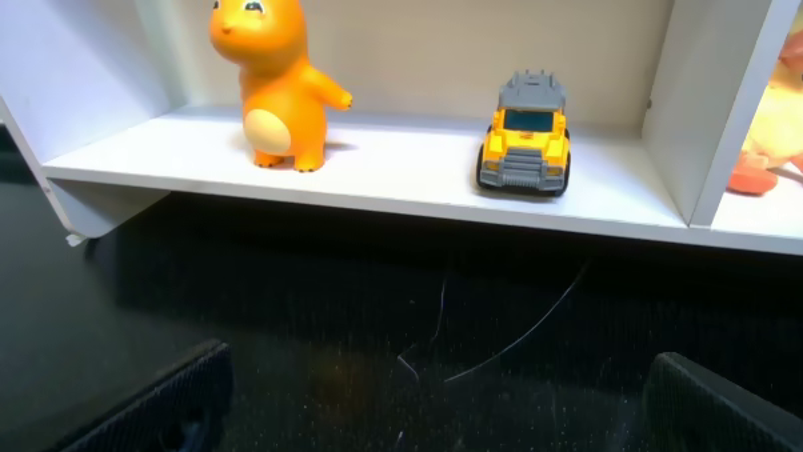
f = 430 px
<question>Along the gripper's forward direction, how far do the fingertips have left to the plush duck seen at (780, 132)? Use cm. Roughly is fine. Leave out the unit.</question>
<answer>25</answer>
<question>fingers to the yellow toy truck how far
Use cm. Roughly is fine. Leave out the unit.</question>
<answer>22</answer>
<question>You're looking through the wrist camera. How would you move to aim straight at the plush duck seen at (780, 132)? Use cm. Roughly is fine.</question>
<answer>right: 24, up: 1</answer>
